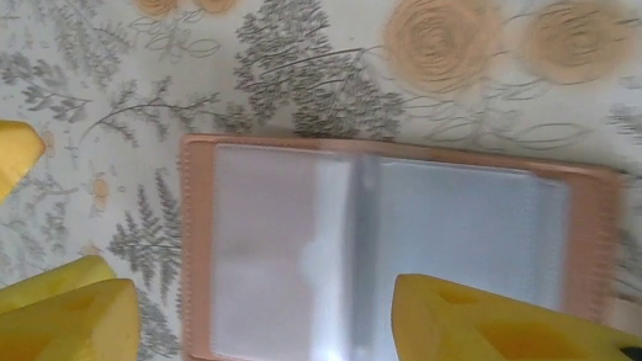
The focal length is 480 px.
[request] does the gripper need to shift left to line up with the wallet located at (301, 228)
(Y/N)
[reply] N
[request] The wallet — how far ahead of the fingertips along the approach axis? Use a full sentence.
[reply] Along the tool axis, the wallet sits beyond the tool tip by 10.0cm.
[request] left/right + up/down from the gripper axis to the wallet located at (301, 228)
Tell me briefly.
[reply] You'd move 1.8cm right and 6.1cm down.
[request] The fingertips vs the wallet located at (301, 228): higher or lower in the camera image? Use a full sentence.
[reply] The fingertips are lower in the camera image.
